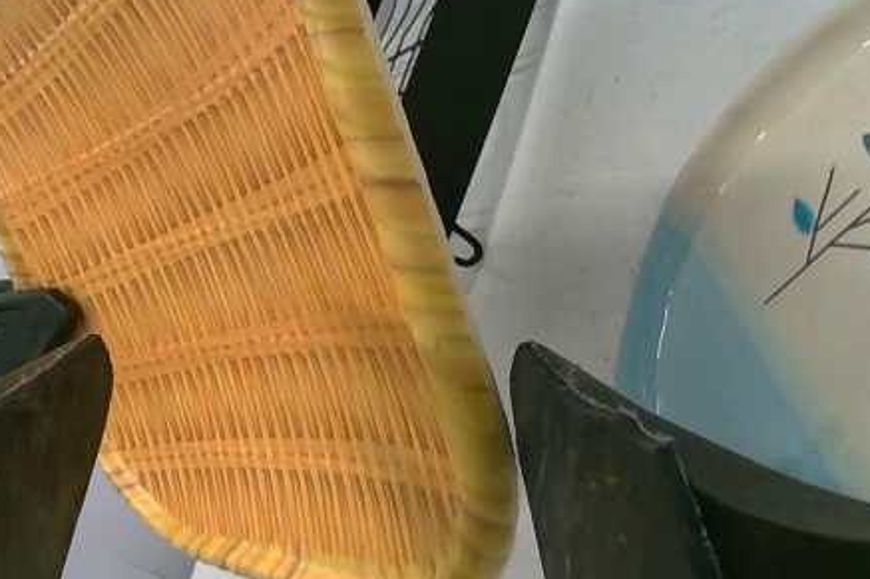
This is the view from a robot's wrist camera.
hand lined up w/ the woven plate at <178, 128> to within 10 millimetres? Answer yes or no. no
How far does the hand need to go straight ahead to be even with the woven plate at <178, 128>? 0.068 metres
